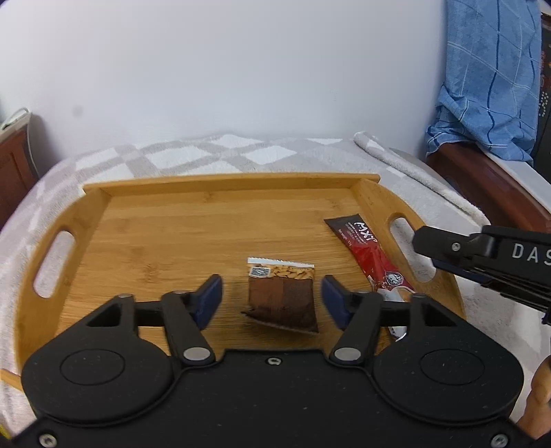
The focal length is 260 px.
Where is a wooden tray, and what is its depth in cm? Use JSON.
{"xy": [148, 238], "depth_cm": 22.6}
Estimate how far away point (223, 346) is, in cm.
15.6
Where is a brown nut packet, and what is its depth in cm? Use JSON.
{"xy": [280, 286], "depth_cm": 18.0}
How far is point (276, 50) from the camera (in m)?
0.41
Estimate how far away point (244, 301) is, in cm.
18.5
